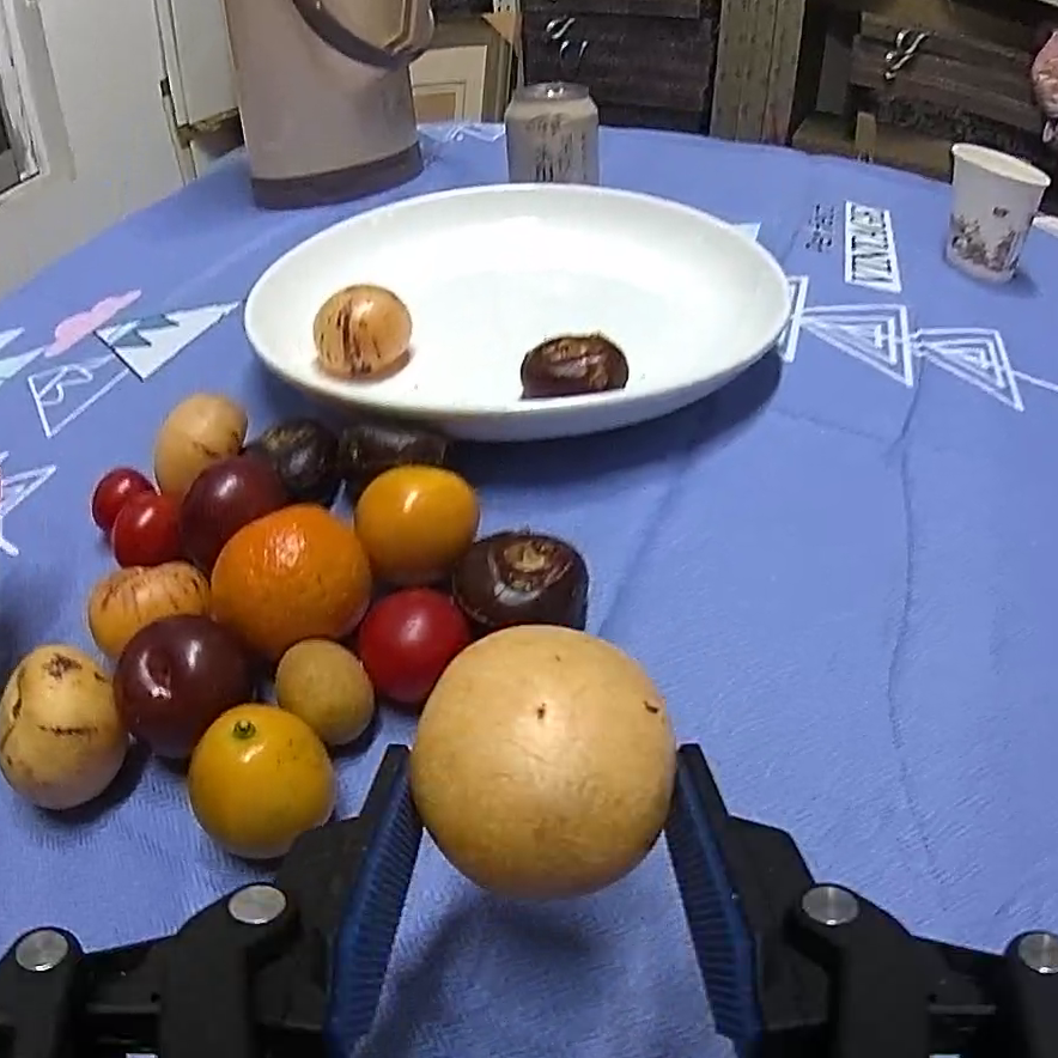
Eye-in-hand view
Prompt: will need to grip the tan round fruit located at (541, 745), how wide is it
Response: approx. 0.040 meters

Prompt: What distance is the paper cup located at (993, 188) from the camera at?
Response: approx. 0.357 meters

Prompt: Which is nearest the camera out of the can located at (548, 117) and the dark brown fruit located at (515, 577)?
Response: the dark brown fruit

